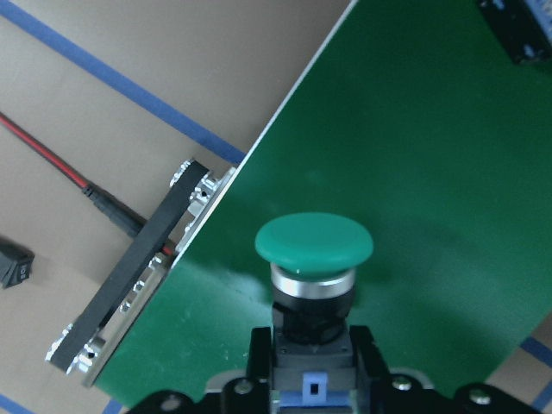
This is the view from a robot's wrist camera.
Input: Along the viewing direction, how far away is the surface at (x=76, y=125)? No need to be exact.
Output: approx. 25 cm
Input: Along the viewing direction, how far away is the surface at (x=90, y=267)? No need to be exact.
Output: approx. 26 cm
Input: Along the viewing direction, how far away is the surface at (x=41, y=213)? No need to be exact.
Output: approx. 26 cm
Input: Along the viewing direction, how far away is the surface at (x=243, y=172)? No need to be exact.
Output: approx. 17 cm
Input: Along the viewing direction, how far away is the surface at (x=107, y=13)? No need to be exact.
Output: approx. 23 cm
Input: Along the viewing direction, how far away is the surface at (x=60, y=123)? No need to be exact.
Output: approx. 25 cm
